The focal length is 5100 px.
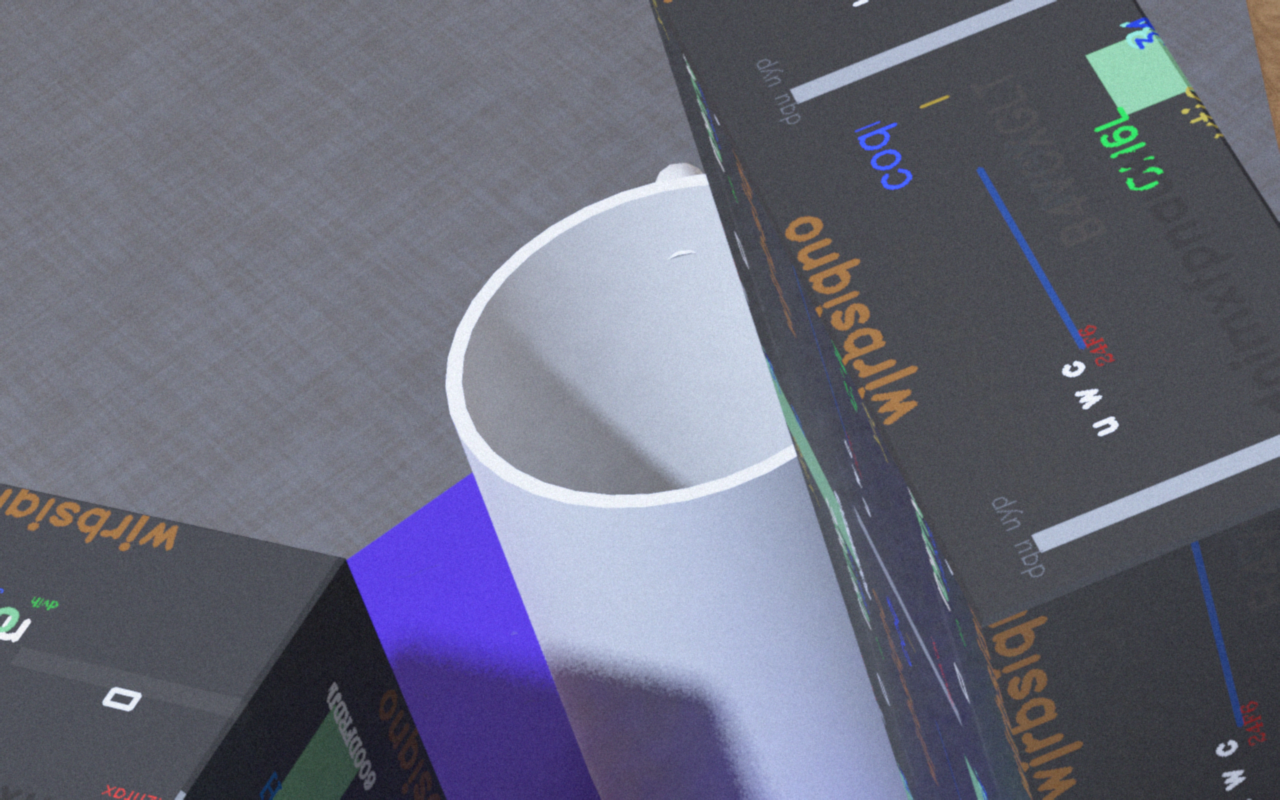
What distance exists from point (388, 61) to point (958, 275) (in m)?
1.500

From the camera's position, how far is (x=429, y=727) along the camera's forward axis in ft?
3.333

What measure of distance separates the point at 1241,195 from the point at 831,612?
0.199 metres

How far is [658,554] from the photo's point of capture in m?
0.906

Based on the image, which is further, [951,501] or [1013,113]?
[1013,113]

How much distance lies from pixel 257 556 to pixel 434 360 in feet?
4.138

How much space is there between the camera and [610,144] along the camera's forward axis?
7.069ft

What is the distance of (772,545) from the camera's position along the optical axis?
2.976 feet

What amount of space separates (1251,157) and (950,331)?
1.330m

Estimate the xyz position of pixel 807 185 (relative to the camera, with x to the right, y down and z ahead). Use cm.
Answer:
(2.5, -3.2, 76.9)

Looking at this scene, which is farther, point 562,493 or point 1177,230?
point 562,493

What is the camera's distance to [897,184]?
764 millimetres

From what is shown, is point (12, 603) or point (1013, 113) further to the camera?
point (12, 603)

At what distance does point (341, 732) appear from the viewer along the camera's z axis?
32.61 inches

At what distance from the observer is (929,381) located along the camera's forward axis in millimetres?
732

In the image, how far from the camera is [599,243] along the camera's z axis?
961 mm

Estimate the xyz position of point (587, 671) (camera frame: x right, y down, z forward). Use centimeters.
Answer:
(-1.0, 5.0, 94.3)

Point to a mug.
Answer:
(675, 585)
